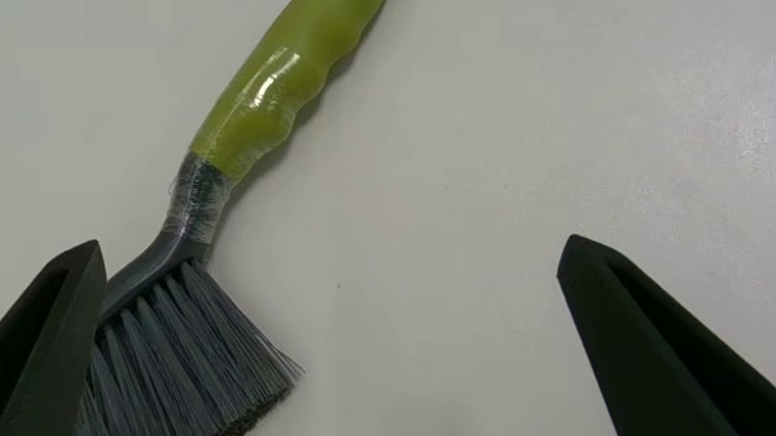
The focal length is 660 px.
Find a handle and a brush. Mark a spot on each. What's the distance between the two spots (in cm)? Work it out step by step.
Handle: at (318, 27), depth: about 24.2 cm
Brush: at (191, 374), depth: about 24.5 cm
Gap in the image plane: about 13.6 cm
Depth gap = 24.5 - 24.2 = 0.3 cm
Distance = sqrt(gap in the image plane^2 + depth gap^2) = sqrt(13.6^2 + 0.3^2) = 13.6 cm
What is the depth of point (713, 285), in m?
0.21
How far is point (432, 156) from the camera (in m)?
0.25
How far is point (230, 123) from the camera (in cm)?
24.3
